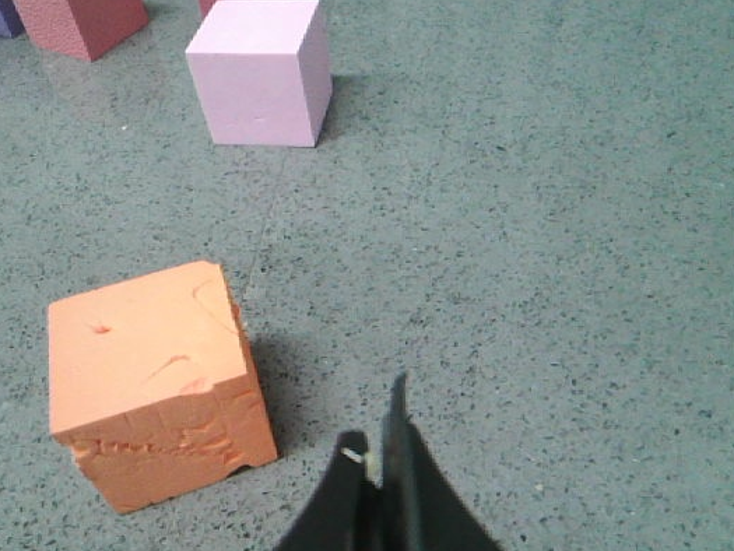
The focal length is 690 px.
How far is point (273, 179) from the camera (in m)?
0.389
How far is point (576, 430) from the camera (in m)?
0.269
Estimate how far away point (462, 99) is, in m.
0.427
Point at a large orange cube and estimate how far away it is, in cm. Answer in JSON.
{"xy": [158, 410], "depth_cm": 22.5}
